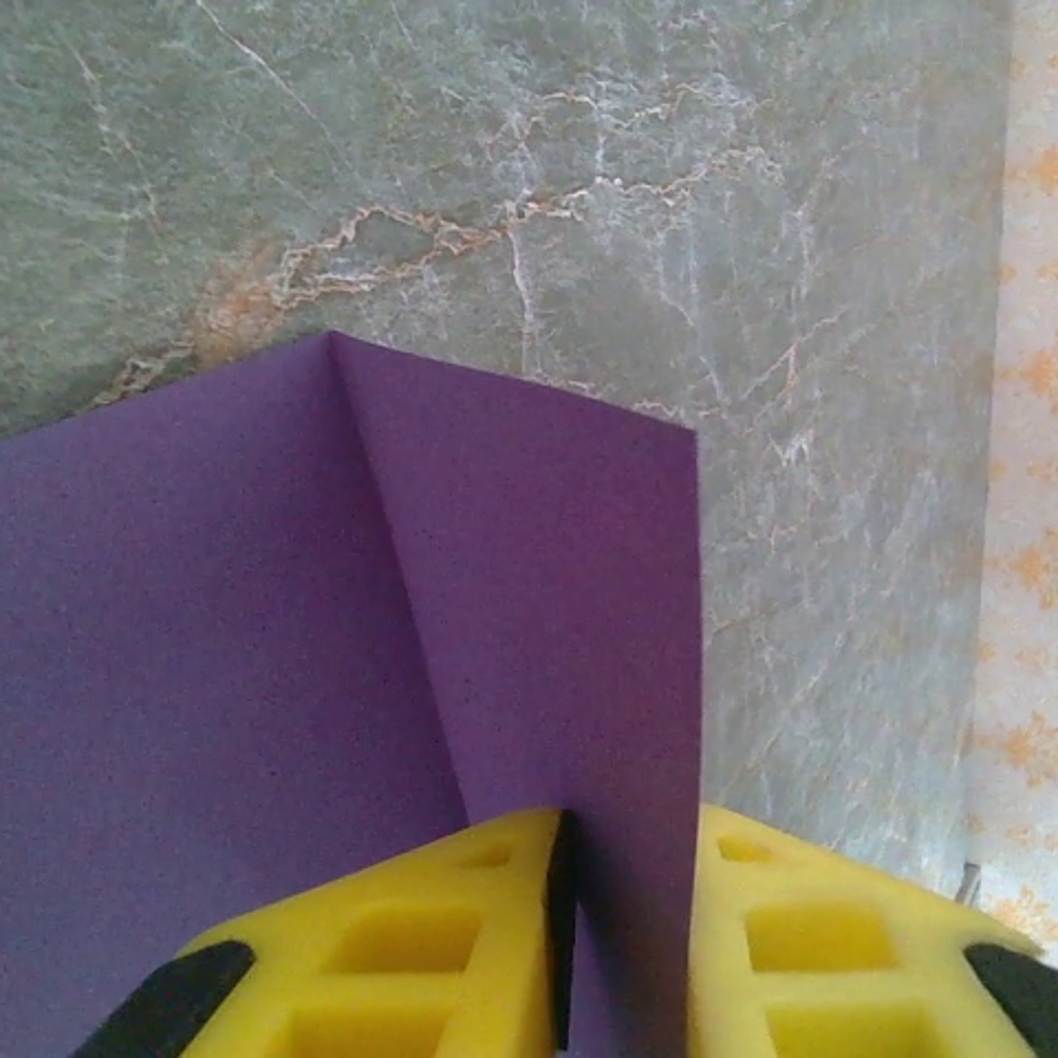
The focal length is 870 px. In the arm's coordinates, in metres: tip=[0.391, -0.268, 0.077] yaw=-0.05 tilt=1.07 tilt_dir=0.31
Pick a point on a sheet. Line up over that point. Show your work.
Sheet: at (186, 706)
Going straight down, the gripper lands at: (285, 754)
Offset right in the image ≈ -0.014 m
Offset up in the image ≈ 0.010 m
Image right, in the arm's axes = (cos(yaw), sin(yaw)) = (cos(-0.05), sin(-0.05)) = (0.999, -0.050)
Image up, in the arm's axes = (-sin(yaw), cos(yaw)) = (0.050, 0.999)
Move = offset right * image right + offset up * image up = -0.014 * (0.999, -0.050) + 0.010 * (0.050, 0.999) = (-0.013, 0.011) m
New position = tip + move = (0.391, -0.268) + (-0.013, 0.011) = (0.378, -0.257) m
Distance to move = sqrt((-0.013)^2 + 0.011^2) = 0.017 m
Lined up already (within 0.02 m)? 0.017 < 0.02, so yes
